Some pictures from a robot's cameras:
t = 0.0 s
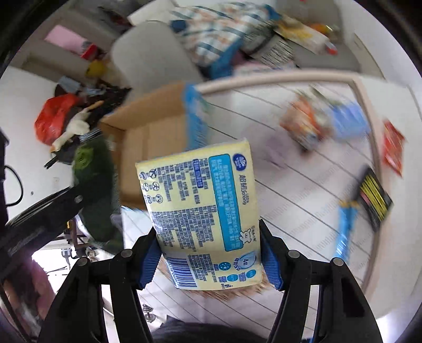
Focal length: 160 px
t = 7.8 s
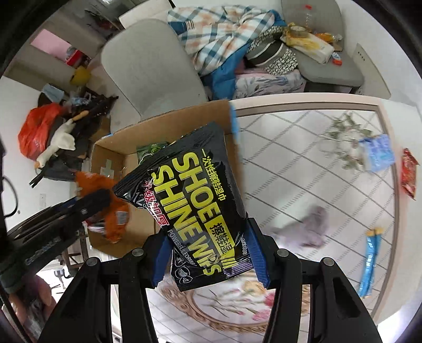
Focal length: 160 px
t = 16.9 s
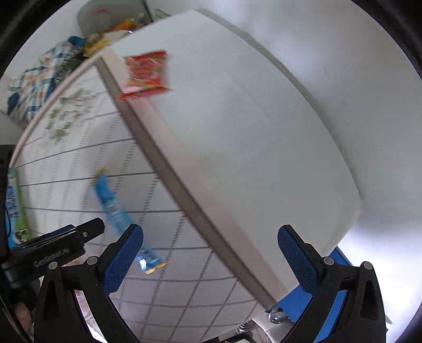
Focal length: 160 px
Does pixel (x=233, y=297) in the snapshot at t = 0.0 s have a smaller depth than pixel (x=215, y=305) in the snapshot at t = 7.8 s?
Yes

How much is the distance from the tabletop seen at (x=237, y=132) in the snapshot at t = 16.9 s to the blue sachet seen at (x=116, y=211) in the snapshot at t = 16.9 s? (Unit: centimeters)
About 20.7 centimetres

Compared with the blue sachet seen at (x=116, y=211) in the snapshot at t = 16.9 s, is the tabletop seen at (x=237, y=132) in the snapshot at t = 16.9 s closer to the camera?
No

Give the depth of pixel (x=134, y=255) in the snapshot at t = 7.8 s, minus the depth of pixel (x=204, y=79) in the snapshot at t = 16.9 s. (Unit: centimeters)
-16.7 centimetres

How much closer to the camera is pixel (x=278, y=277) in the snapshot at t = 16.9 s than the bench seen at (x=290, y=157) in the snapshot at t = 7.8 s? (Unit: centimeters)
6.0 centimetres

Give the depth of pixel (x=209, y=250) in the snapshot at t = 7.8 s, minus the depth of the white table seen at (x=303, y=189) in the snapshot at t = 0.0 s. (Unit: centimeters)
-12.4 centimetres

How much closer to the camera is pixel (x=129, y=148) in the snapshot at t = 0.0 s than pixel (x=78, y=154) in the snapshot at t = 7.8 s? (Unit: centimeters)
95.0 centimetres

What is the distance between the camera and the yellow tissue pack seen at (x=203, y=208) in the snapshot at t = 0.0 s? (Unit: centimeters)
About 8.5 centimetres

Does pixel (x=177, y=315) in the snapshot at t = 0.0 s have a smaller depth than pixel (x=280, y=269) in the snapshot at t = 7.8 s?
No

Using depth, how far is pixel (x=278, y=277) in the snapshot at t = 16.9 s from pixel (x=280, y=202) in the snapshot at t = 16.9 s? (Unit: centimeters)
About 12.5 centimetres

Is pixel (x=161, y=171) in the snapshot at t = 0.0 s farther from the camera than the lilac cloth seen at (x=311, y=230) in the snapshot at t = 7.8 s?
No

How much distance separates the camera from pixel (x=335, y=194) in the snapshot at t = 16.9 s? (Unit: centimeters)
About 23.0 centimetres

